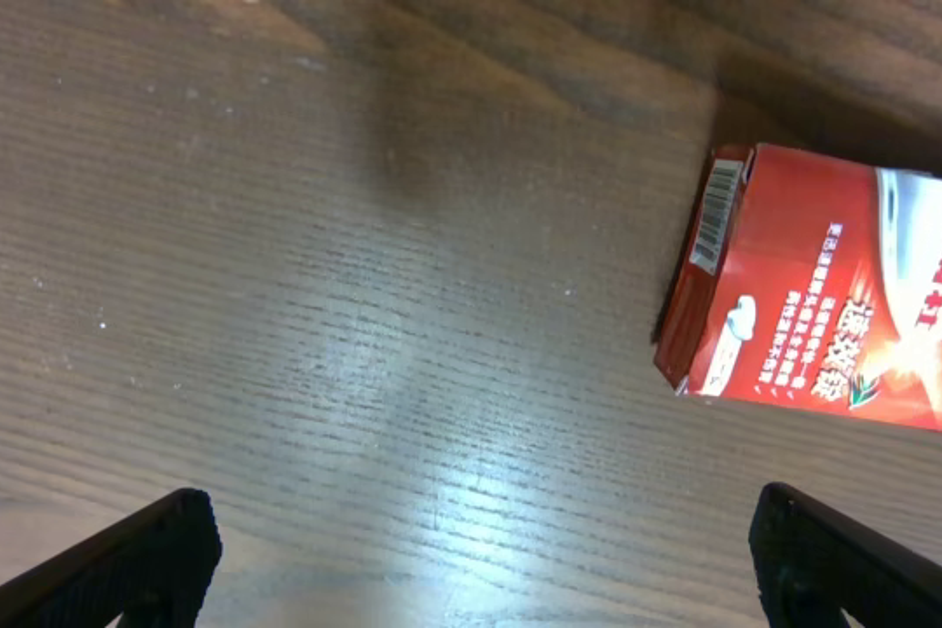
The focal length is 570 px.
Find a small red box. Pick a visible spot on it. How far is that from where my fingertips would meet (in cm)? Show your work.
Where the fingertips would meet: pixel (464, 515), depth ≈ 9.5 cm
Small red box: pixel (846, 295), depth ≈ 15.0 cm
Forward = object depth − fingertip depth = 15.0 − 9.5 = 5.5 cm
Right of the fingertips ≈ 10.2 cm
Down from the fingertips ≈ -3.9 cm
Straight-line distance = √(forward² + right² + down²) = √(5.5² + 10.2² + (-3.9)²) = 12.2 cm
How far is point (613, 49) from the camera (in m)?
0.164
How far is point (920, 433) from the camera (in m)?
0.201
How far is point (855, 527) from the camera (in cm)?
7.5
